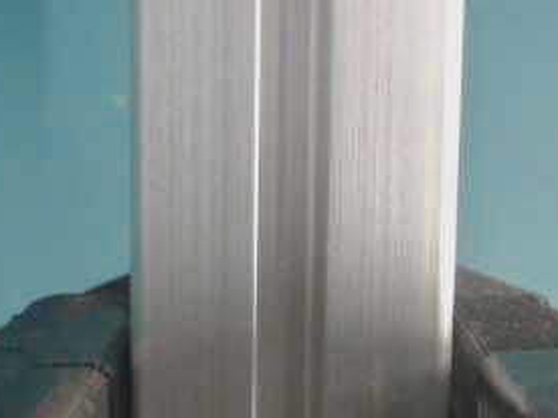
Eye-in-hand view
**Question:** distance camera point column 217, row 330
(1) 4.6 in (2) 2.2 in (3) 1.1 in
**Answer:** 1

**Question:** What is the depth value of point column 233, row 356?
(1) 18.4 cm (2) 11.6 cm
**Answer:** 2

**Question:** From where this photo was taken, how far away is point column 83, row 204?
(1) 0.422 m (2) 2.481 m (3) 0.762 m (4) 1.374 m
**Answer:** 1

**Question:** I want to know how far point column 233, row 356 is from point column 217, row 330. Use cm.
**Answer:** 0.3 cm

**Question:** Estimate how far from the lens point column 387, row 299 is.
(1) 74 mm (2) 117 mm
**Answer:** 2

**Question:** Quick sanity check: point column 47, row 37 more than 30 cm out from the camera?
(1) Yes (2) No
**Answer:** 1

